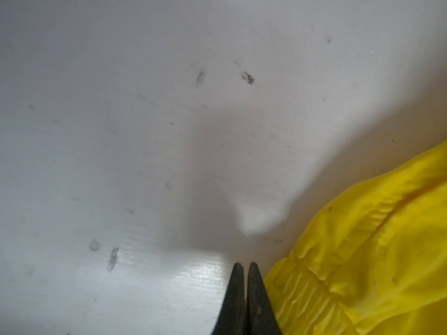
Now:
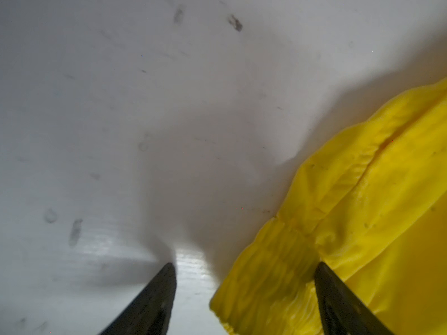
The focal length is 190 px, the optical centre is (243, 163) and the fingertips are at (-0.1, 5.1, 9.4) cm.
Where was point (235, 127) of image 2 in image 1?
[249, 165]
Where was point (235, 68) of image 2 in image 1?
[248, 114]
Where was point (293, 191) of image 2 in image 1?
[310, 231]
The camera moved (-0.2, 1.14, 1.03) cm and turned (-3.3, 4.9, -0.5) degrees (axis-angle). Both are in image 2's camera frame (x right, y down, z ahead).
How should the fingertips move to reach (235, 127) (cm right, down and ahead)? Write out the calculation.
Match in image 1: (249, 165)
Lens distortion: small, but non-square pixels can throw off triangulation
Estimated depth ≈ 9.2 cm
Right of the camera = (x − centre x) × depth ÷ focal length = (235 − 243) × 9.2 ÷ 190 = -0.4 cm
Down from the camera = (y − centre y) × depth ÷ focal length = (127 − 163) × 9.2 ÷ 190 = -1.7 cm
Offset = (right, down, depth) − fingertips = (-0.4, -1.7, 9.2) − (-0.1, 5.1, 9.4) = (-0.3, -6.8, -0.2) cm
Between the fingers? no
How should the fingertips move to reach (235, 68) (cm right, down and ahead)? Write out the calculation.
Match in image 1: (248, 114)
Lens distortion: small
Without the rotation = (248, 114) rotated by (3.3, -4.9, 0.5) degrees = (232, 102)
Disparity in y = 102 − 68 = 34 px
Pixels from centre = 102 − 163 = -61 px
Depth = (focal length × move down − pixels from centre × move ahead) ÷ disparity = (190 × 1.14 − (-61) × 1.03) ÷ 34 = (216.6 − (-62.83)) ÷ 34 = 279.43 ÷ 34 = 8.2 cm
Right of the camera ≈ -0.4 cm
Down from the camera ≈ -3.9 cm
Offset = (right, down, depth) − fingertips = (-0.4, -3.9, 8.2) − (-0.1, 5.1, 9.4) = (-0.3, -9.0, -1.2) cm
Between the fingers? no
